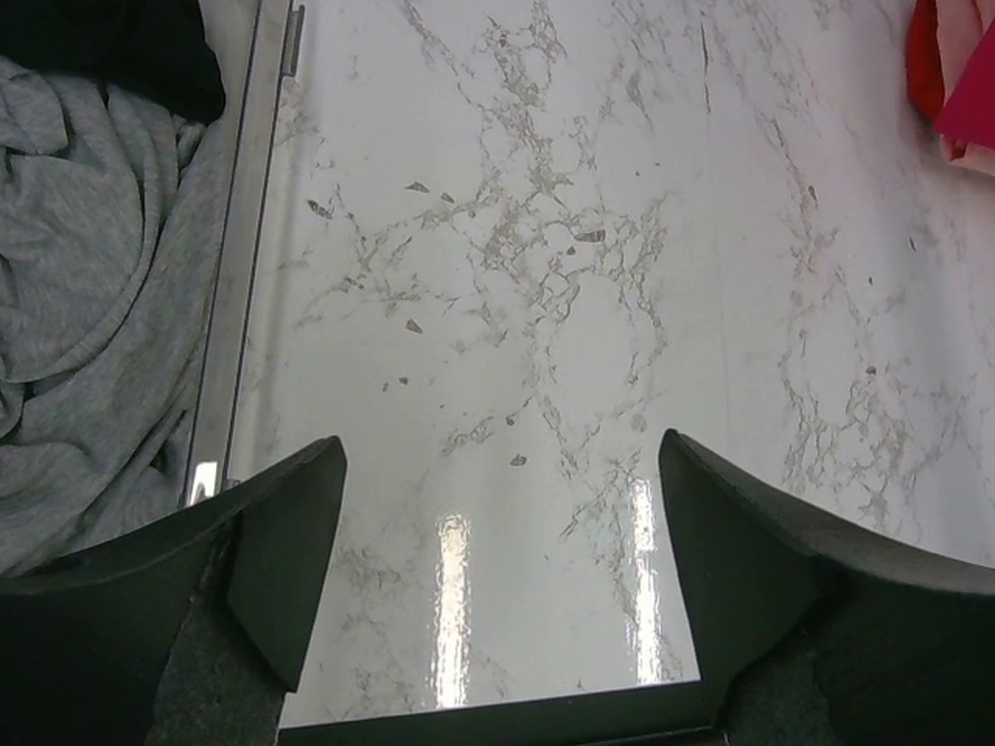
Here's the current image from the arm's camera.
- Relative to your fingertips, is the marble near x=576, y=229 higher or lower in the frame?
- Higher.
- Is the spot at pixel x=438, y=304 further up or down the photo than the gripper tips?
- Up.
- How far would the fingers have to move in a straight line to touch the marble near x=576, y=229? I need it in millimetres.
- Roughly 306mm.
